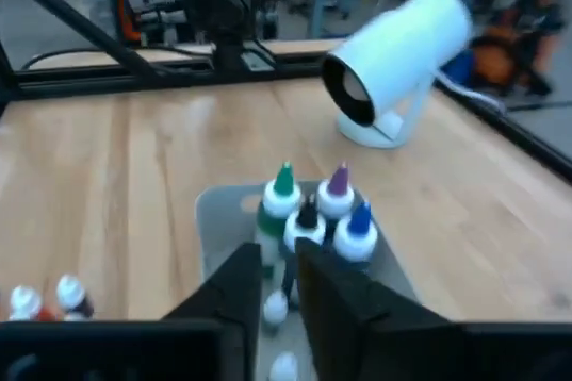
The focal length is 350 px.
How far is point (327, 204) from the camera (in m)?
0.252
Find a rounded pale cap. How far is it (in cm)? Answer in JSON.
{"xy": [68, 290], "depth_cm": 25.8}
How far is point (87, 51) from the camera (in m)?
0.639
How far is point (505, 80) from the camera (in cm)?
235.7
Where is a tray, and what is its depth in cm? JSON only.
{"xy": [227, 203], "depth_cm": 30.1}
